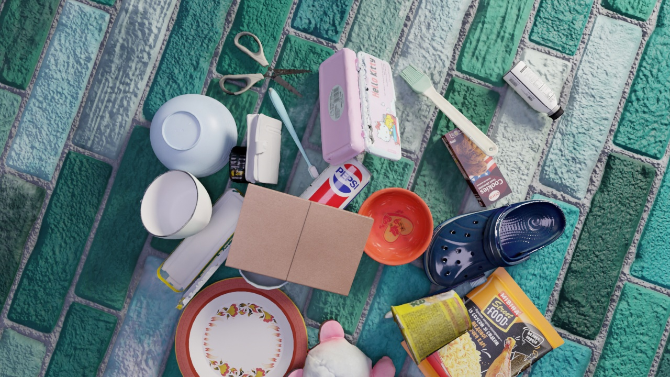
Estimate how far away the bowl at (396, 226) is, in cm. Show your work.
Edges: (396, 187), (396, 265)
Physical span parallel to the image plane ≈ 13.3 cm
Apparent span = 265 - 187 = 78 px
Focal length ≈ 480 px
Depth = focal length * physical span / apparent span = 480 * 13.3 / 78 = 81.8 cm
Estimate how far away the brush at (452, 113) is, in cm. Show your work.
Edges: (404, 67), (493, 156)
Physical span parallel to the image plane ≈ 21.2 cm
Apparent span = sqrt((493 - 404)^2 + (156 - 67)^2) = 126 px
Depth = focal length * physical span / apparent span = 480 * 21.2 / 126 = 80.8 cm
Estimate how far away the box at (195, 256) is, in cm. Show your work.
Edges: (243, 196), (165, 284)
Physical span parallel to the image plane ≈ 19.8 cm
Apparent span = sqrt((243 - 165)^2 + (284 - 196)^2) = 118 px
Depth = focal length * physical span / apparent span = 480 * 19.8 / 118 = 80.5 cm
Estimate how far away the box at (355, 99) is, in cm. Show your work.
Edges: (343, 48), (343, 162)
Physical span parallel to the image plane ≈ 19.1 cm
Apparent span = 162 - 48 = 114 px
Depth = focal length * physical span / apparent span = 480 * 19.1 / 114 = 80.4 cm
